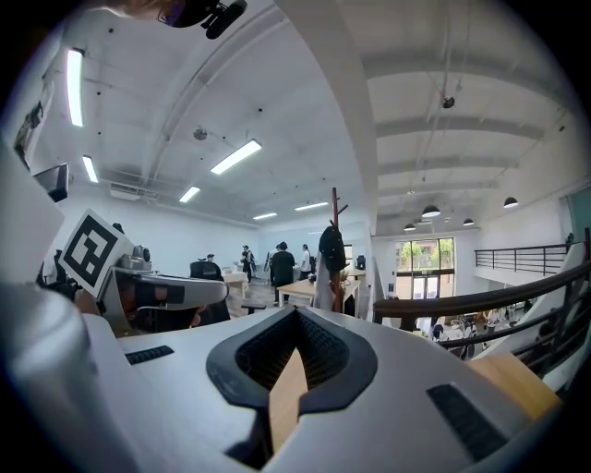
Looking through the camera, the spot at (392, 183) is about 376 cm away.
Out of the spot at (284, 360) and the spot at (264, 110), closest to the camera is the spot at (284, 360).
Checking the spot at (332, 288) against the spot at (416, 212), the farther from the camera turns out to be the spot at (416, 212).
